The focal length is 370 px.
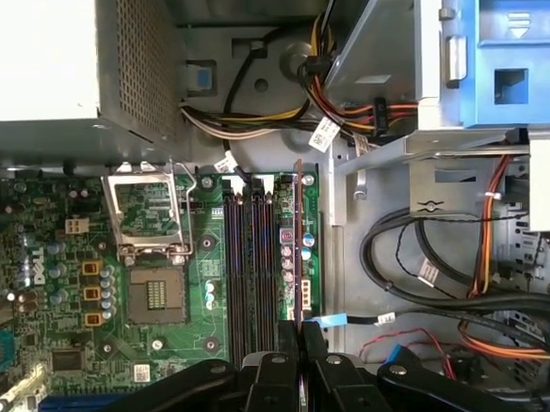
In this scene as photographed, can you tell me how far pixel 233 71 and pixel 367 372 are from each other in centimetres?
23.0

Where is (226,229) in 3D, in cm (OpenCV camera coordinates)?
(-3.4, 1.6, 26.3)

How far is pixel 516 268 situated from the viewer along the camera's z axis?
0.278 metres

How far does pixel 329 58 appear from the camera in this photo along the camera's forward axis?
20.4 centimetres

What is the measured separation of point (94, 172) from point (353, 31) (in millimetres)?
206

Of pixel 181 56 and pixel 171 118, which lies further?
pixel 181 56

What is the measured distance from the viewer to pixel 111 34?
134 mm

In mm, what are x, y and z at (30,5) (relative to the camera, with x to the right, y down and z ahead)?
(-79, -65, 121)

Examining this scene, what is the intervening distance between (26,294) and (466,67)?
0.953ft

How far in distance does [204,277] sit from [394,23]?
0.652 ft

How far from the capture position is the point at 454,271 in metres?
0.247

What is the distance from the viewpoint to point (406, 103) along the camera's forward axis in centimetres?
25.4

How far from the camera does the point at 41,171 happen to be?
267 millimetres

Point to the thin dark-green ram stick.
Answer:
(298, 242)

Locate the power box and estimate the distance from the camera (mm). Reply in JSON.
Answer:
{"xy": [26, 53], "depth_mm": 121}

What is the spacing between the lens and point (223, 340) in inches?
10.59

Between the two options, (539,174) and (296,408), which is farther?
(539,174)

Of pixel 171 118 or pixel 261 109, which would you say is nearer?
pixel 171 118

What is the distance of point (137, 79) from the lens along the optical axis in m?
0.163
